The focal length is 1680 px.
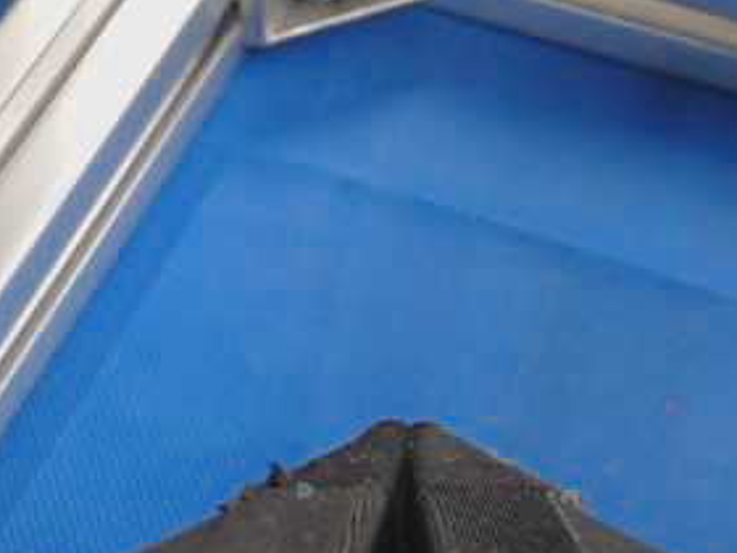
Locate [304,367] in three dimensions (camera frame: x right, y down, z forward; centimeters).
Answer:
(-1.0, 1.5, 27.1)

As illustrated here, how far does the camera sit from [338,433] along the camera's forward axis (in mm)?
263

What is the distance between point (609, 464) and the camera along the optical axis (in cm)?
26.1

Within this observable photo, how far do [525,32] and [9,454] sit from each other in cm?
13.1

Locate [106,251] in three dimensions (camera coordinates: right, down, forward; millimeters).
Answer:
(-43, -4, 280)

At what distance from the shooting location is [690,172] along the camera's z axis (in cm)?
30.3

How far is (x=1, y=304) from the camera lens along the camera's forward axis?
0.250 meters

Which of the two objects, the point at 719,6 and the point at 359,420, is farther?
the point at 719,6

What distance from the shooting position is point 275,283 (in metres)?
0.282

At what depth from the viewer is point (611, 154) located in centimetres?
30.5

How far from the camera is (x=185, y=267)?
0.283m

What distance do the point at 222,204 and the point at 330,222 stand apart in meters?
0.019

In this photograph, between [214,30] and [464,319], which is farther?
[214,30]

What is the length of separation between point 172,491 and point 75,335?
1.35 inches

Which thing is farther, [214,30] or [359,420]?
[214,30]

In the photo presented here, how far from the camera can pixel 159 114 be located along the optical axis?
293 millimetres

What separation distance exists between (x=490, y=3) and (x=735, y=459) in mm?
103

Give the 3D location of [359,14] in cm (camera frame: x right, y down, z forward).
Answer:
(-0.2, -4.9, 31.7)

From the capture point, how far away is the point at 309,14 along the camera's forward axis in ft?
1.035

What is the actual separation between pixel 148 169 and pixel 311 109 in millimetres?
37
